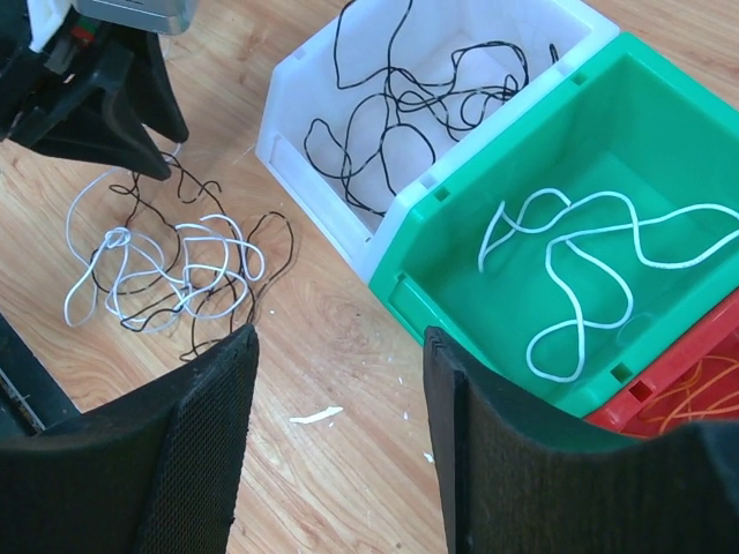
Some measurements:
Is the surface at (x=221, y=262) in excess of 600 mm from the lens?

no

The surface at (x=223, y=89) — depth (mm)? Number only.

385

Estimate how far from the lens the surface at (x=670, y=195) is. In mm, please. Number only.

290

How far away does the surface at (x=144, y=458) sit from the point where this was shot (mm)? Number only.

70

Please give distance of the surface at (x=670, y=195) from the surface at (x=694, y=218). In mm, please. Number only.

19

